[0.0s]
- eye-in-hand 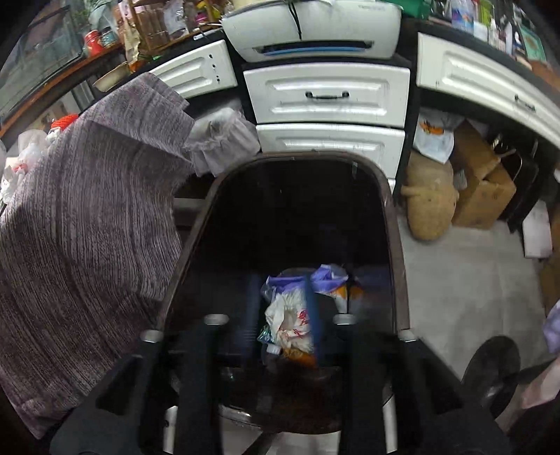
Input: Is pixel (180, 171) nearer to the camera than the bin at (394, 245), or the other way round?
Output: the bin at (394, 245)
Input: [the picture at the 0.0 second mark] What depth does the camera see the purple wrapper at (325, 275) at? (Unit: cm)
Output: 39.3 centimeters
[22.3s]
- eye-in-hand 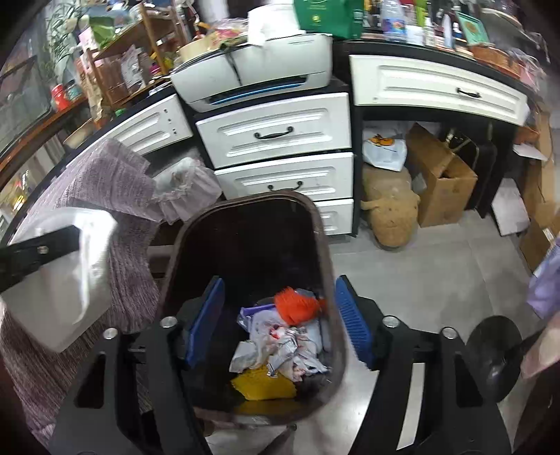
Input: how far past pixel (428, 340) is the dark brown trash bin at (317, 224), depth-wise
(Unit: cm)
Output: 19.9 centimeters
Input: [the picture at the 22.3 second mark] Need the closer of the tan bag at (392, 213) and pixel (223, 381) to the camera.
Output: pixel (223, 381)
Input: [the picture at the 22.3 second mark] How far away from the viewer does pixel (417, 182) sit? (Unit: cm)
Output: 78.1 centimeters
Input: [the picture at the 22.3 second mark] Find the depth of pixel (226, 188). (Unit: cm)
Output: 70.7 centimeters
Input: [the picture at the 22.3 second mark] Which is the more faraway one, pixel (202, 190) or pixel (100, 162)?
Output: pixel (202, 190)
